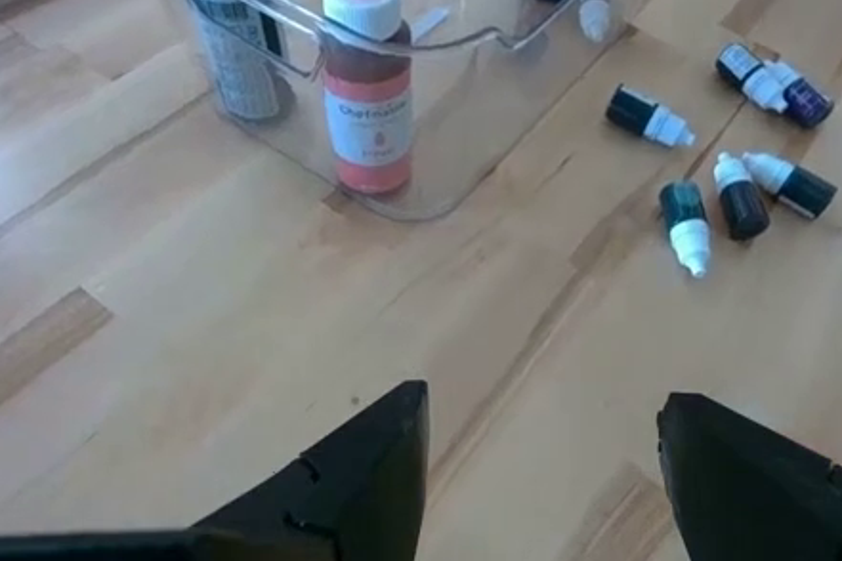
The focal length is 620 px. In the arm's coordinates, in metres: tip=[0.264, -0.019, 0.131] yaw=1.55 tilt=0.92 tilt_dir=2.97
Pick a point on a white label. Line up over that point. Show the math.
White label: at (367, 124)
Going straight down, the gripper lands at: (453, 549)
Error right in the image ≈ -0.046 m
Error up in the image ≈ 0.152 m
Image right, in the arm's axes = (cos(yaw), sin(yaw)) = (cos(1.55), sin(1.55)) = (0.021, 1.000)
Image up, in the arm's axes = (-sin(yaw), cos(yaw)) = (-1.000, 0.021)
Move = error right * image right + error up * image up = -0.046 * (0.021, 1.000) + 0.152 * (-1.000, 0.021) = (-0.153, -0.043) m
Target = tip + move = (0.264, -0.019) + (-0.153, -0.043) = (0.111, -0.062) m
Length of the move = sqrt((-0.153)^2 + (-0.043)^2) = 0.159 m
Lined up before the move (within 0.02 m)? 0.159 >= 0.02, so no
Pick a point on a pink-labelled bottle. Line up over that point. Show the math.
Pink-labelled bottle: at (367, 77)
Going straight down, the gripper lands at: (453, 549)
Error right in the image ≈ -0.047 m
Error up in the image ≈ 0.150 m
Image right, in the arm's axes = (cos(yaw), sin(yaw)) = (cos(1.55), sin(1.55)) = (0.021, 1.000)
Image up, in the arm's axes = (-sin(yaw), cos(yaw)) = (-1.000, 0.021)
Move = error right * image right + error up * image up = -0.047 * (0.021, 1.000) + 0.150 * (-1.000, 0.021) = (-0.151, -0.044) m
Target = tip + move = (0.264, -0.019) + (-0.151, -0.044) = (0.113, -0.063) m
Length of the move = sqrt((-0.151)^2 + (-0.044)^2) = 0.157 m
Lined up before the move (within 0.02 m)? 0.157 >= 0.02, so no
